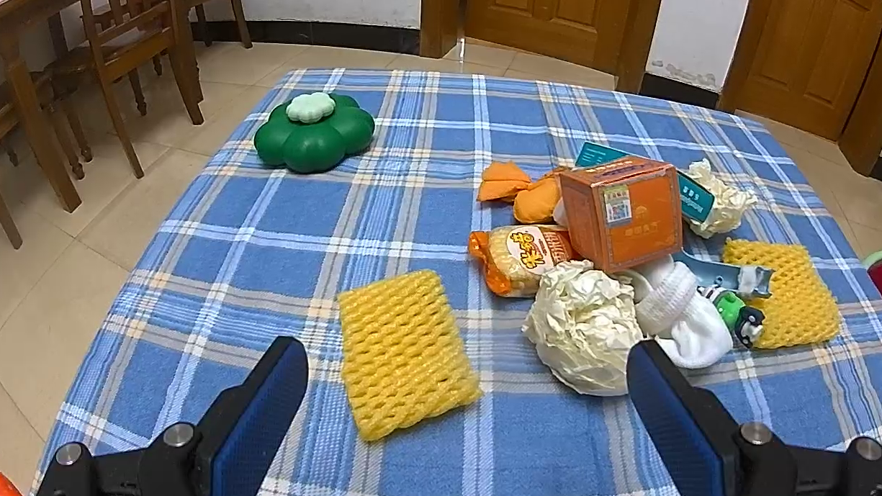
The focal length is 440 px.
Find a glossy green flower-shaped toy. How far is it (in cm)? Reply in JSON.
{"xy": [308, 133], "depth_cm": 30.8}
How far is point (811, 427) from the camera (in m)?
0.174
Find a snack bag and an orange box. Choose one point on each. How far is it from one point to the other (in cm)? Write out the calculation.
Snack bag: pixel (512, 253), depth ≈ 23.6 cm
Orange box: pixel (624, 211), depth ≈ 19.1 cm
Difference across the image ≈ 5.2 cm
Depth difference = 23.6 − 19.1 = 4.5 cm
Distance = √(difference across the image² + depth difference²) = √(5.2² + 4.5²) = 6.9 cm
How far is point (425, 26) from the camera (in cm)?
184.1
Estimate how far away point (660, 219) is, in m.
0.194
